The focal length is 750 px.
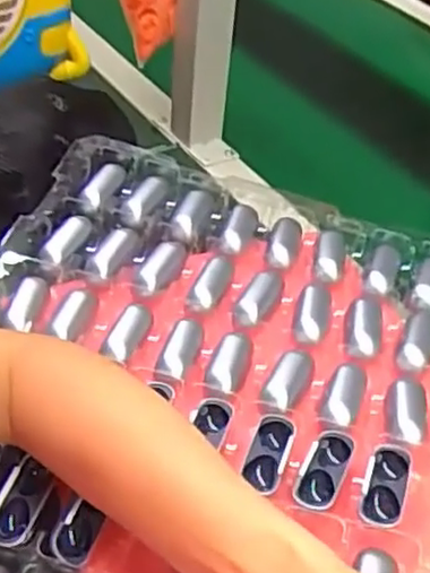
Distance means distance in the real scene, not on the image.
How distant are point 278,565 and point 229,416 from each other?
17.2 cm

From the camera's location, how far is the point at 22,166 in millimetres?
597

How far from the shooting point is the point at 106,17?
129.4 centimetres

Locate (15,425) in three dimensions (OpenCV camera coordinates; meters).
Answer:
(-0.101, 0.071, 0.369)

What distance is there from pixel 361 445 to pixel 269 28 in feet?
2.410

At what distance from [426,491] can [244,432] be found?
111mm

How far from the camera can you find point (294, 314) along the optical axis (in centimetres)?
52.2

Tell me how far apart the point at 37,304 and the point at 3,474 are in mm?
149

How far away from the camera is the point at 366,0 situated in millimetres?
1162

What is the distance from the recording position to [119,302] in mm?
535

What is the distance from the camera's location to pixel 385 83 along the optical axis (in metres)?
0.953

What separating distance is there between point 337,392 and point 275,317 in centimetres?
7.7

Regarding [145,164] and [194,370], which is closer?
[194,370]

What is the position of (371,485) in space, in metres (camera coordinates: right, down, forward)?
(0.089, 0.114, 0.421)

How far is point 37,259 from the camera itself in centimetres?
54.5

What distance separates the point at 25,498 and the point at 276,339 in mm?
201

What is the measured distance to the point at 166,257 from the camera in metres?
0.555

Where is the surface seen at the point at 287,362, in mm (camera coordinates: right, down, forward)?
(48, 51, 496)

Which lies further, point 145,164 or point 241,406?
point 145,164

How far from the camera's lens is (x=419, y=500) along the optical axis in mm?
433

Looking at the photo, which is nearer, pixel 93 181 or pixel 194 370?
pixel 194 370
